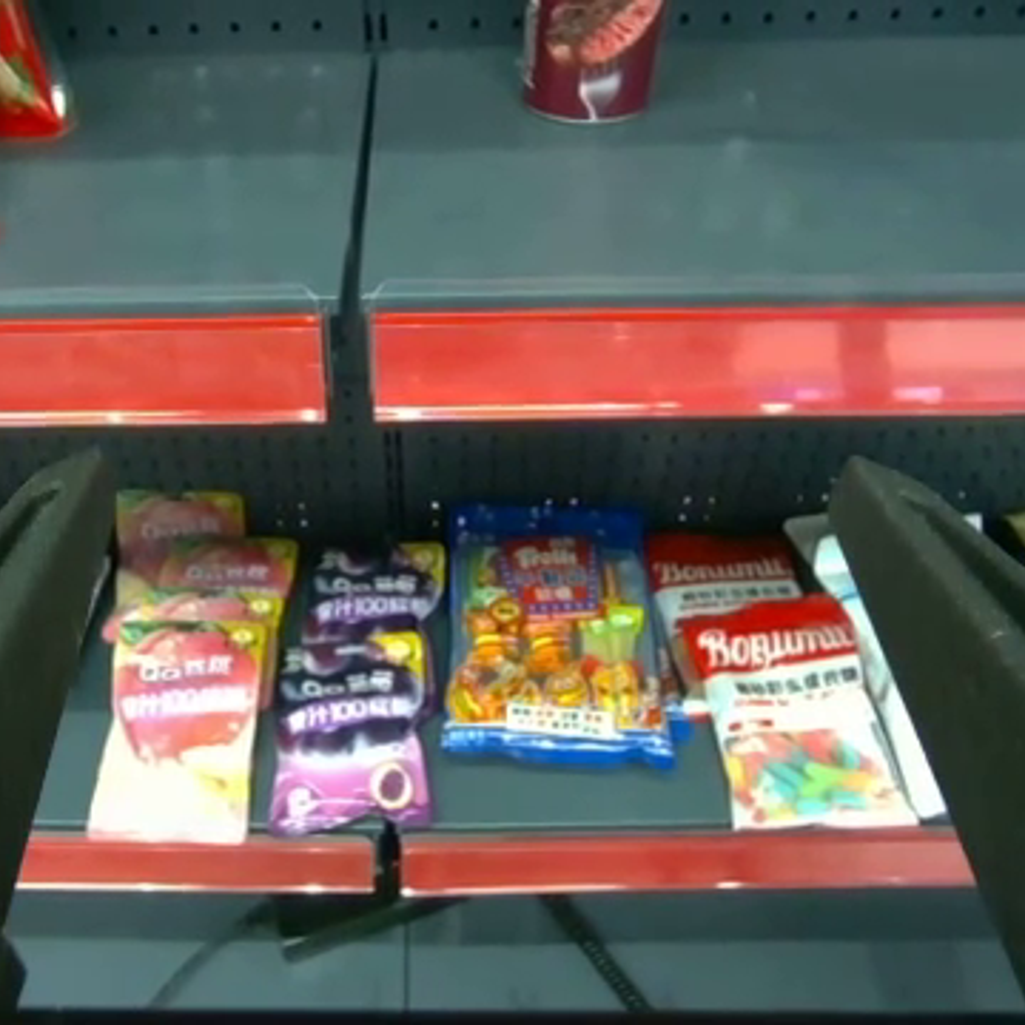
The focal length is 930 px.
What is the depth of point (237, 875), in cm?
63.8
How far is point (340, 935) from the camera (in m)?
0.954
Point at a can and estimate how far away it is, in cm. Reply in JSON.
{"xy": [570, 75], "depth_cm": 45.5}
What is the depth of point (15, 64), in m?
0.470
